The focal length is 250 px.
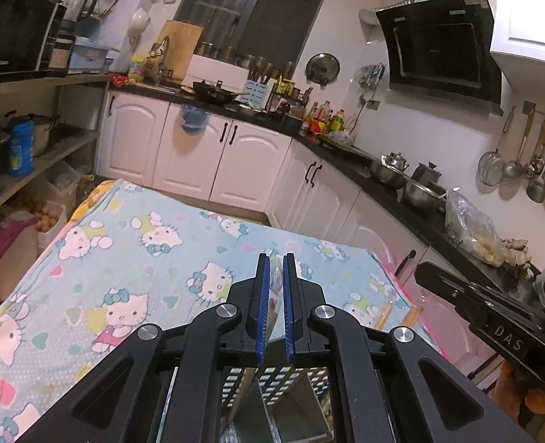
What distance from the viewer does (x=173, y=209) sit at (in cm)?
56.0

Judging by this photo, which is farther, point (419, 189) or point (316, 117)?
point (316, 117)

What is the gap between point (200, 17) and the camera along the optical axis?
5.111 feet

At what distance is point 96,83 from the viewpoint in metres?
1.06

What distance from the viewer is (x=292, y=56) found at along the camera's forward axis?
6.000 feet

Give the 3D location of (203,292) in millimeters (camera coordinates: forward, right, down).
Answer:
(384, -109, 115)

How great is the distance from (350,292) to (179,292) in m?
0.35

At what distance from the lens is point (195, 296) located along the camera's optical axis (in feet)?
1.22

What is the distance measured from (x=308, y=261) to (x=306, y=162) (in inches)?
35.73

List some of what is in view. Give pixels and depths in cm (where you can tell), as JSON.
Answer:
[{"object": "cartoon-cat cloth", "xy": [133, 260], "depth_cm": 37.6}, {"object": "thin utensil", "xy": [275, 285]}, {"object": "perforated metal holder", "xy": [276, 385], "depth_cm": 21.0}, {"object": "table", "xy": [71, 301], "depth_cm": 25.1}]

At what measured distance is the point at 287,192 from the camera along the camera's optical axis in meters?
1.55

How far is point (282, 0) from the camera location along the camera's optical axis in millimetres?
1571

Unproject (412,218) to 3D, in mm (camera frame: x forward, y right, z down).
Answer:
(659, 406, -4)

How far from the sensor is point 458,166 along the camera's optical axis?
100.1 centimetres

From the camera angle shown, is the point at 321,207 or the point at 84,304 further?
the point at 321,207

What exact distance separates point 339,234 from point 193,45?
174.5 centimetres

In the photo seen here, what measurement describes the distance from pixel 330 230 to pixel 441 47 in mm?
1158

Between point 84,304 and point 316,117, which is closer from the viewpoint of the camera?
point 84,304
